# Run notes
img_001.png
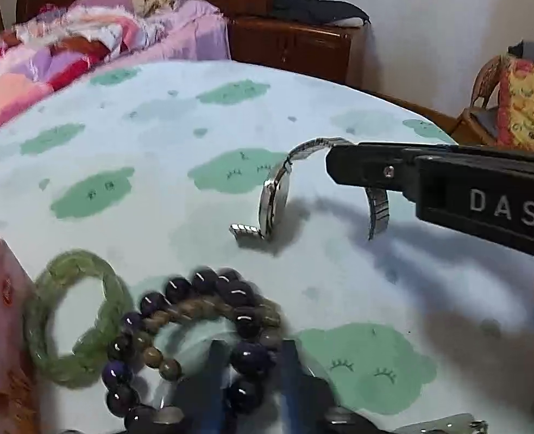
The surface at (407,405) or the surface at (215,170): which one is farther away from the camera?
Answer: surface at (215,170)
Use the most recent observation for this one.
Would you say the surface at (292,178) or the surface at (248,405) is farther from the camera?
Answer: surface at (292,178)
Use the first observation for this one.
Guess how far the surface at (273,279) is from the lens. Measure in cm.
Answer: 16.7
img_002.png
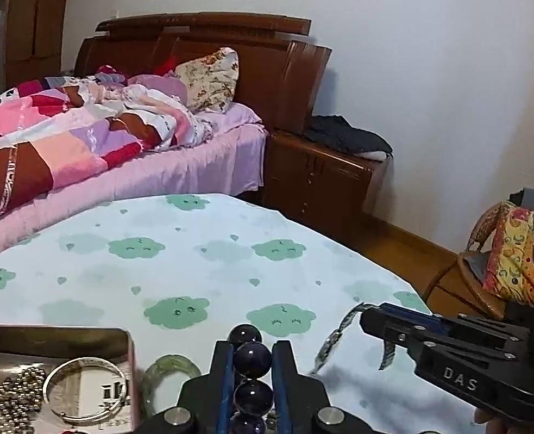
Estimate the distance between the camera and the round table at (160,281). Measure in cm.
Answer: 35.4
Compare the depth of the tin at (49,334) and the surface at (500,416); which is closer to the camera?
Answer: surface at (500,416)
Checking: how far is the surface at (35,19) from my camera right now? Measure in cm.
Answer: 221.5
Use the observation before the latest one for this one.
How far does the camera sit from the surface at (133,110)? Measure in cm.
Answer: 29.8
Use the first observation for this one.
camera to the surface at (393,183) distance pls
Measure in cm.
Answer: 12.6
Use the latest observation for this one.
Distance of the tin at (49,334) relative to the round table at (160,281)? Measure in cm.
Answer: 14.8
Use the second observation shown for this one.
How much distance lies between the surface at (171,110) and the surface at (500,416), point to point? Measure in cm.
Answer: 135.4
